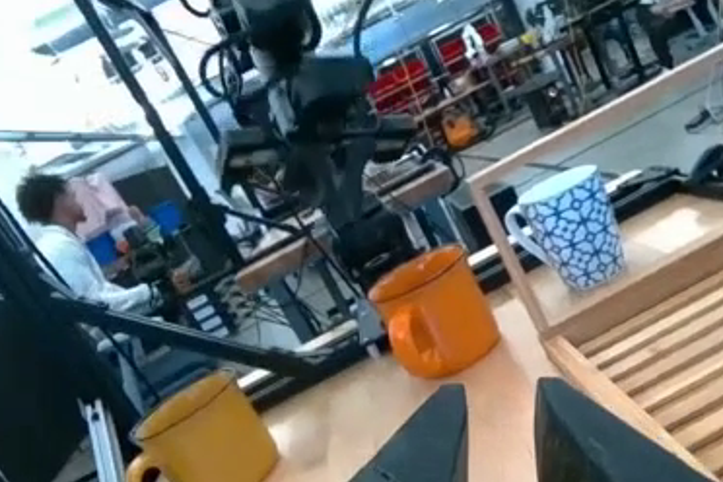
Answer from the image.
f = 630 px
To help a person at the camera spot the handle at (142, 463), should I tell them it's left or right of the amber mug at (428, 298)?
Left
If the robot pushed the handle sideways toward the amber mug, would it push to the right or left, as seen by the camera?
Right
